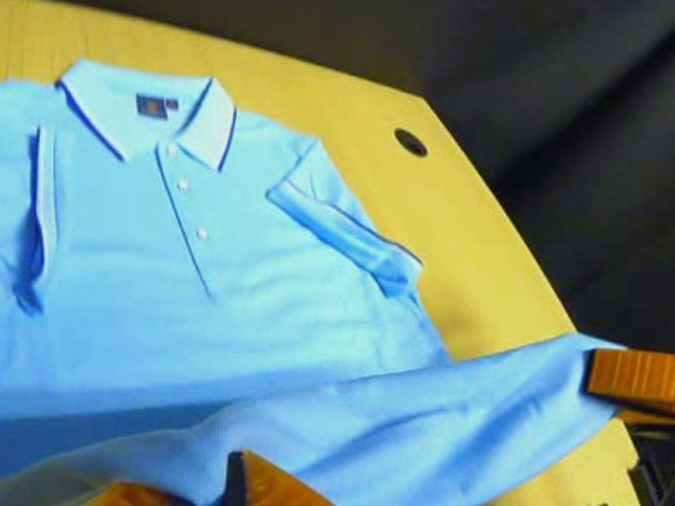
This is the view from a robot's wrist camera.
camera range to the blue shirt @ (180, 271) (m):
0.370
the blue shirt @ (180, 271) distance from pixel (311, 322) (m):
0.107
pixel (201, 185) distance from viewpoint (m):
0.445
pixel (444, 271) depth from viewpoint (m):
0.599
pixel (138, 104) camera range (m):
0.465
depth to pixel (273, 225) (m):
0.465
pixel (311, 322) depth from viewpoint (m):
0.413
